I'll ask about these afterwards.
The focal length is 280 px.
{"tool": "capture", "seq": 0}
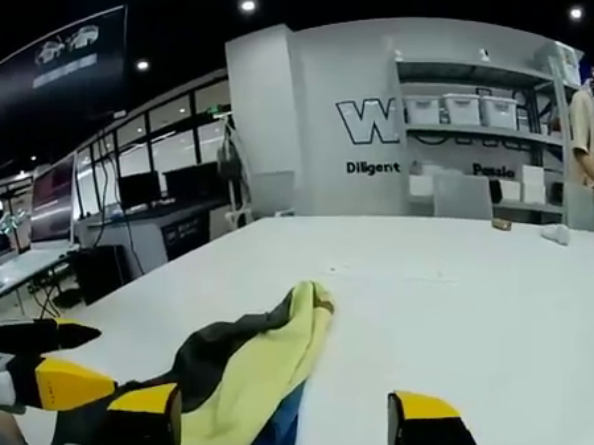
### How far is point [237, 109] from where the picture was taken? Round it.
The camera is 2.7m from point [237, 109].

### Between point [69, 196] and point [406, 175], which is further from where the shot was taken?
I think point [406, 175].

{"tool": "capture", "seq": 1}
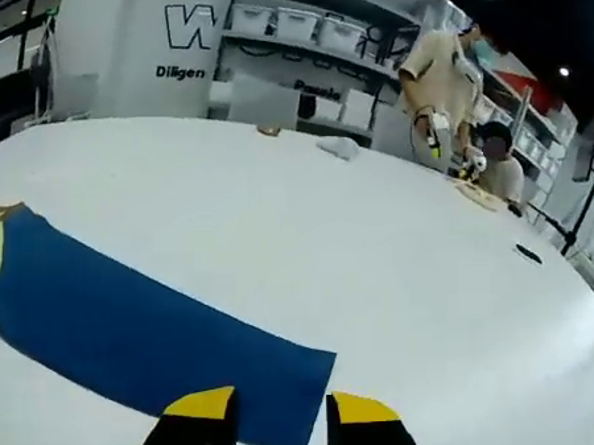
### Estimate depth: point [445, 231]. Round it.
Point [445, 231] sits about 0.5m away.

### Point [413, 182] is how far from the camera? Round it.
Close to 0.8m.

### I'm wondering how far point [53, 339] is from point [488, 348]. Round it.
Straight line: 0.4m.

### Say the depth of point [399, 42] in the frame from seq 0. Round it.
2.2m or so.

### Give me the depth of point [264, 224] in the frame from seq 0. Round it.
Approximately 1.2m.

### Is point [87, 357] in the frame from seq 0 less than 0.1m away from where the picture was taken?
Nope.

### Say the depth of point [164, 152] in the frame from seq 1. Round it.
I'd say 0.5m.

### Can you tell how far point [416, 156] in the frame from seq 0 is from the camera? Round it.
Its depth is about 2.4m.

